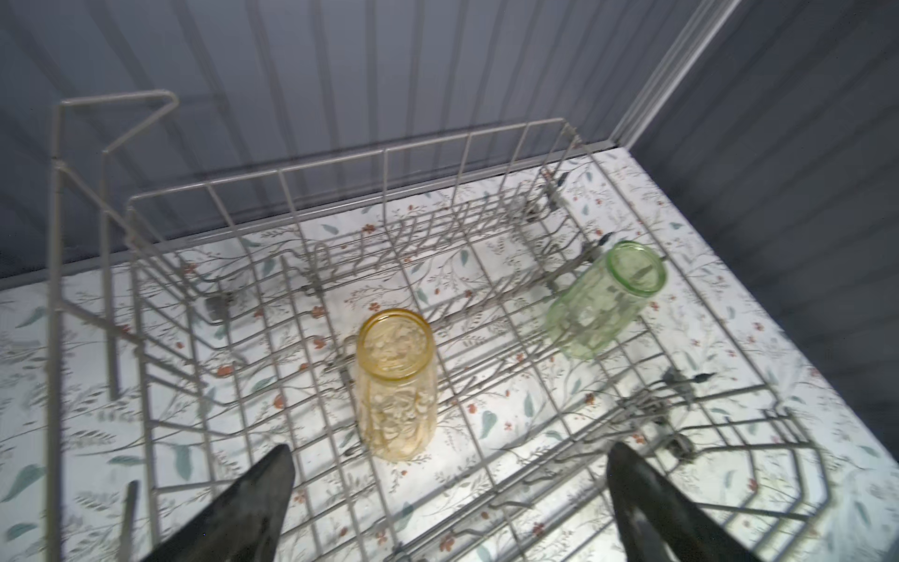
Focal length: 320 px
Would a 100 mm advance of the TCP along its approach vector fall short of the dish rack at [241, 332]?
yes

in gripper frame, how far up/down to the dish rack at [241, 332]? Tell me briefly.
Go 14.1 cm down.

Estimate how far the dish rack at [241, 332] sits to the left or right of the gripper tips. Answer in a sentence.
The lateral shift required before the jaws line up with the dish rack at [241, 332] is 25.6 cm left.

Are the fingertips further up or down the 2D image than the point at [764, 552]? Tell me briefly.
The fingertips are further up in the 2D image.

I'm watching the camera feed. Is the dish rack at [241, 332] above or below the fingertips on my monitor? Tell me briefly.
In the photo, the dish rack at [241, 332] is above the fingertips.

